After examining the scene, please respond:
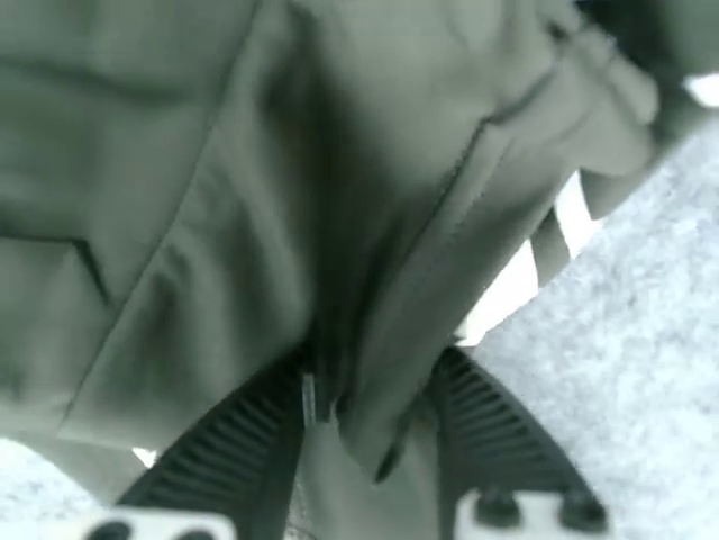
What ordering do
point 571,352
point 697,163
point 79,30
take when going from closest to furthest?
point 79,30 → point 697,163 → point 571,352

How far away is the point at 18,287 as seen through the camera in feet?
0.32

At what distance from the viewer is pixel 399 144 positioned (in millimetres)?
100

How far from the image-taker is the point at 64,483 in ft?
0.51

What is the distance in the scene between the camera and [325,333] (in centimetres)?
12.0

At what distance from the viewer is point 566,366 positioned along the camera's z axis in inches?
5.62

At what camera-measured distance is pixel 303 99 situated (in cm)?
10.2

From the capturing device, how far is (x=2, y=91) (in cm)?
9.7

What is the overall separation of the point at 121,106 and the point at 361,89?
0.05 metres

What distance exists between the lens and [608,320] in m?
0.14

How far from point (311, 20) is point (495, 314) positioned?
70 mm

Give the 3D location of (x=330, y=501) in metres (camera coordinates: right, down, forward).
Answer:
(-0.007, 0.063, 0.140)

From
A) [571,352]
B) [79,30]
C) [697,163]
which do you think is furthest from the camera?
[571,352]

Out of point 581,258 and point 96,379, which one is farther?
point 581,258

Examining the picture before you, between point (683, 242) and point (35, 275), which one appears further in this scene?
point (683, 242)

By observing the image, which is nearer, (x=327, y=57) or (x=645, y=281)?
(x=327, y=57)

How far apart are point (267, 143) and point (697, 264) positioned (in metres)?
0.11

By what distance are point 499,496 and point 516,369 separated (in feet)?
0.23

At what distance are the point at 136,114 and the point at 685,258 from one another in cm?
13.4

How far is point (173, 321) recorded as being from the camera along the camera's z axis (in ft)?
0.35

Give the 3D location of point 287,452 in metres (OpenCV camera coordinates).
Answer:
(-0.014, 0.037, 0.103)

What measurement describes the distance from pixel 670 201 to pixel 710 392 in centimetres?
6.5

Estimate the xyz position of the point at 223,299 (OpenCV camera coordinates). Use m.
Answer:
(-0.030, 0.006, 0.111)
